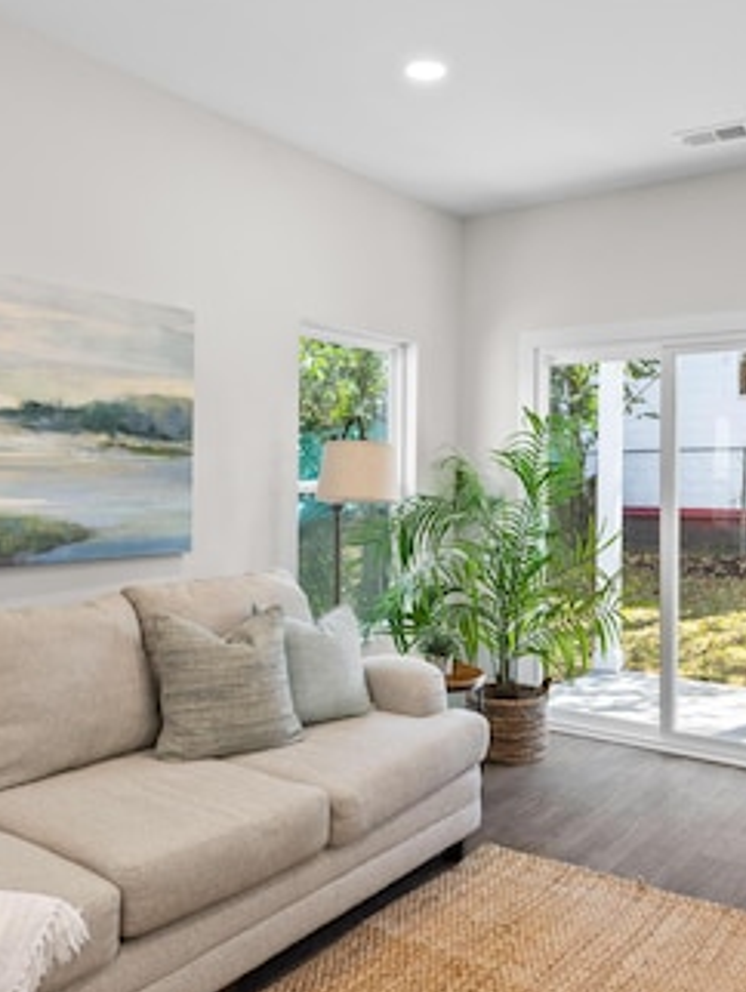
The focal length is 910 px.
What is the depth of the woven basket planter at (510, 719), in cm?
414.8
